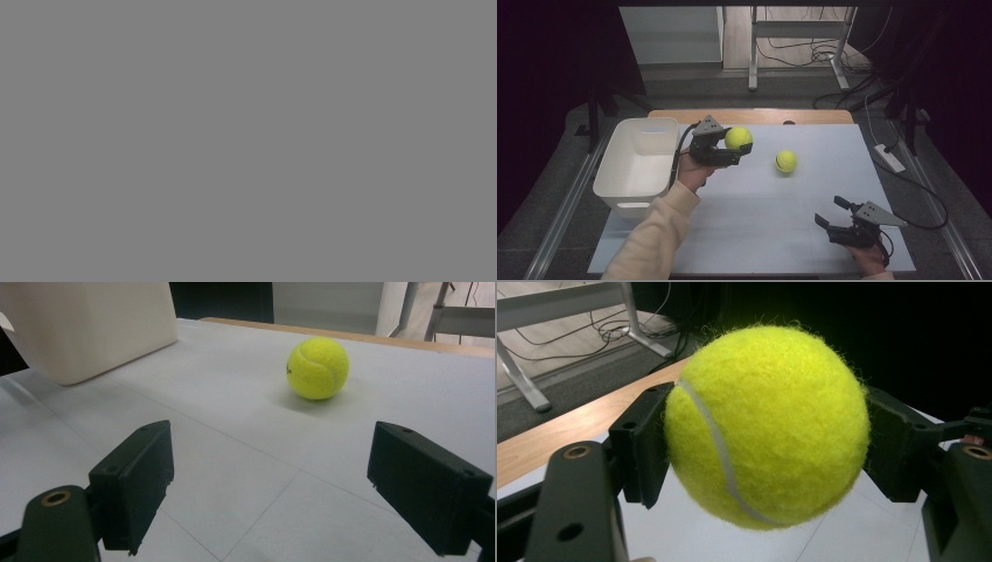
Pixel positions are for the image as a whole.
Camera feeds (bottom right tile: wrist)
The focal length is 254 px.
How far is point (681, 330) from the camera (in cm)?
193.2
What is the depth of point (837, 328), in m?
1.029
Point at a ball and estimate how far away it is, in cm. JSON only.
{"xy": [767, 426], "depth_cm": 7.0}
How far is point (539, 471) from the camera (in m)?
0.299
